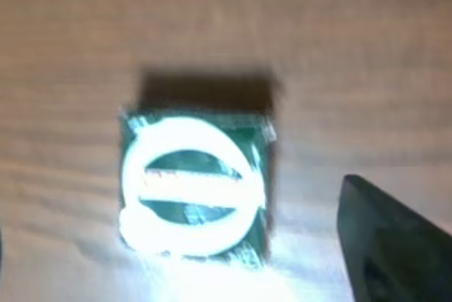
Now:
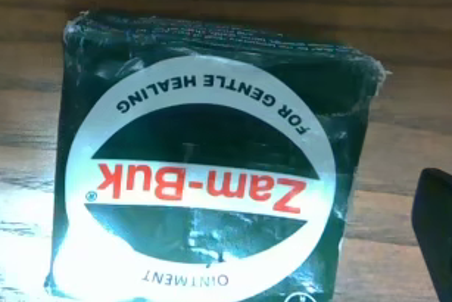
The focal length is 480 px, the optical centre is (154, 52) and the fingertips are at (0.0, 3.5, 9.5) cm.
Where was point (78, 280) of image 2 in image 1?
[135, 239]
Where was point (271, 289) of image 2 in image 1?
[231, 247]
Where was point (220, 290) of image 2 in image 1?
[205, 246]
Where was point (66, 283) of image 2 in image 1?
[129, 241]
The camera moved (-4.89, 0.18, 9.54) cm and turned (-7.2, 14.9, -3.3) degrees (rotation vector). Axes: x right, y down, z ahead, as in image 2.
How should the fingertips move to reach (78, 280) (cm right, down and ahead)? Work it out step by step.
Same point in image 1: (135, 239)
Lens distortion: small
Without the rotation = (135, 239) rotated by (7.2, -14.9, 3.3) degrees = (0, 174)
Disparity in y = 174 − 280 = -106 px
Pixels from centre = 174 − 52 = 122 px
Depth = (focal length × move down − pixels from centre × move ahead) ÷ disparity = (480 × 0.18 − 122 × 9.54) ÷ (-106) = (86.4 − 1163.88) ÷ (-106) = -1077.48 ÷ (-106) = 10.2 cm
Right of the camera = (x − centre x) × depth ÷ focal length = (78 − 154) × 10.2 ÷ 480 = -1.6 cm
Down from the camera = (y − centre y) × depth ÷ focal length = (280 − 52) × 10.2 ÷ 480 = 4.8 cm
From the fingertips = (right, down, depth) − fingertips = (-1.6, 4.8, 10.2) − (0.0, 3.5, 9.5) = (-1.6, 1.3, 0.7) cm
Between the fingers? maybe
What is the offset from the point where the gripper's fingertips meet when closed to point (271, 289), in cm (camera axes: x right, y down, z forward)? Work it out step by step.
Same point in image 1: (231, 247)
Lens distortion: small
Without the rotation = (231, 247) rotated by (7.2, -14.9, 3.3) degrees = (96, 179)
Disparity in x = 96 − 271 = -175 px
Pixels from centre = 96 − 154 = -58 px
Depth = (focal length × move right − pixels from centre × move ahead) ÷ disparity = (480 × (-4.89) − (-58) × 9.54) ÷ (-175) = (-2347.2 − (-553.32)) ÷ (-175) = -1793.88 ÷ (-175) = 10.3 cm
Right of the camera = (x − centre x) × depth ÷ focal length = (271 − 154) × 10.3 ÷ 480 = 2.5 cm
Down from the camera = (y − centre y) × depth ÷ focal length = (289 − 52) × 10.3 ÷ 480 = 5.1 cm
From the fingertips = (right, down, depth) − fingertips = (2.5, 5.1, 10.3) − (0.0, 3.5, 9.5) = (2.5, 1.6, 0.8) cm
Between the fingers? no
